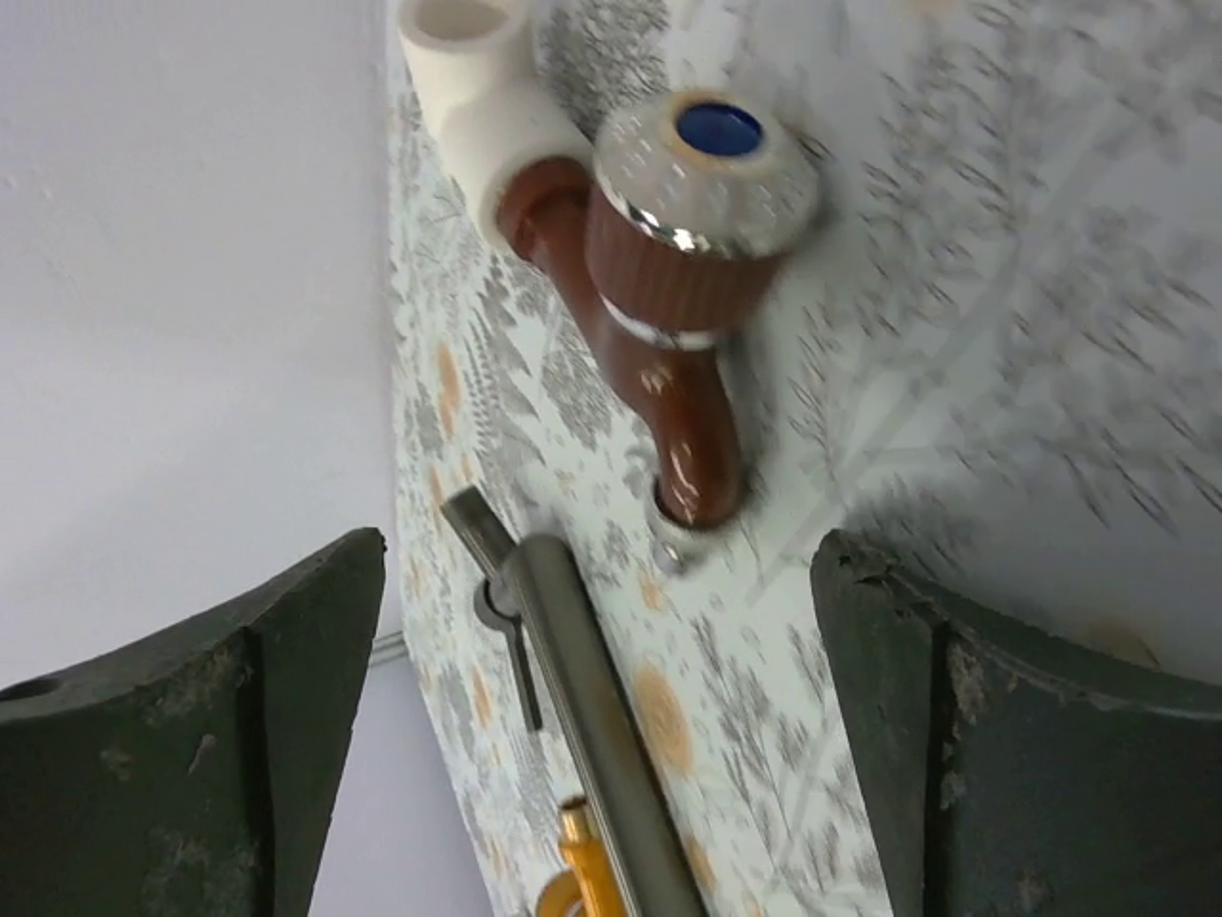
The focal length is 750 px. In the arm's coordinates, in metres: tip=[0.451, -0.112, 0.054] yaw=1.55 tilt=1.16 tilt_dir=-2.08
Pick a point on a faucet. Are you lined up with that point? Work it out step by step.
Faucet: at (659, 228)
Where the gripper would land, going straight down: (714, 517)
Error right in the picture ≈ 0.010 m (measured in the arm's xy plane; from this camera angle, the point appears left of the landing spot)
Error up in the picture ≈ 0.062 m
Picture right, in the arm's axes = (cos(yaw), sin(yaw)) = (cos(1.55), sin(1.55)) = (0.021, 1.000)
Picture up, in the arm's axes = (-sin(yaw), cos(yaw)) = (-1.000, 0.021)
Move = error right × picture right + error up × picture up = 0.010 × (0.021, 1.000) + 0.062 × (-1.000, 0.021) = (-0.062, 0.011) m
Target = tip + move = (0.451, -0.112) + (-0.062, 0.011) = (0.389, -0.101) m
Length of the move = √((-0.062)² + 0.011²) = 0.063 m
Lined up (within 0.02 m)? 0.063 ≥ 0.02, so no
